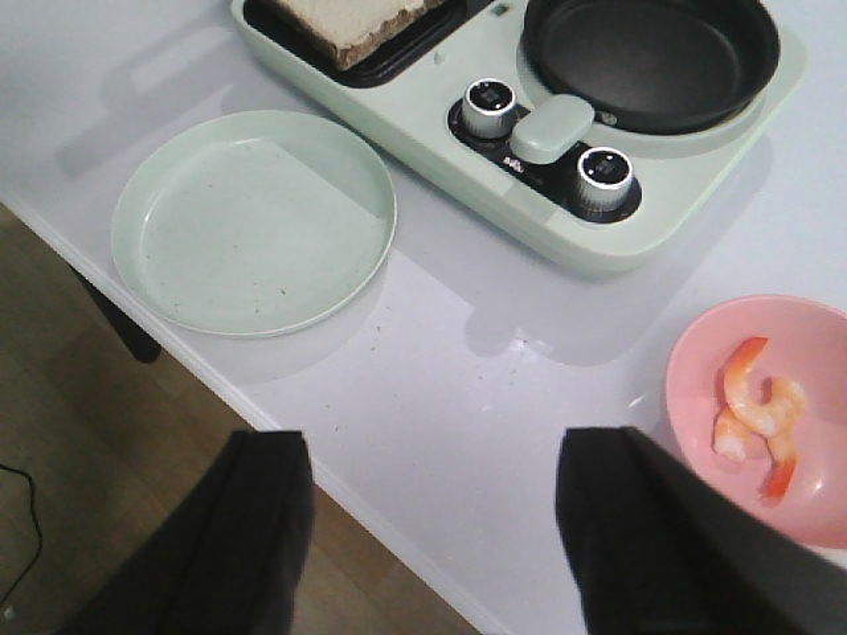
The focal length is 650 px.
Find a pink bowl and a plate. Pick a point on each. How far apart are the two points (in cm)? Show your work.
Pink bowl: pixel (823, 443), depth: about 35.9 cm
Plate: pixel (256, 220), depth: about 45.2 cm
Difference across the image: about 36.0 cm
Depth difference = 45.2 - 35.9 = 9.3 cm
Straight-line distance = sqrt(difference across the image^2 + depth difference^2) = sqrt(36.0^2 + 9.3^2) = 37.2 cm
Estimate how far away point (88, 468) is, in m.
1.223
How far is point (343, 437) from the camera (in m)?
0.376
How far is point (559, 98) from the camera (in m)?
0.383
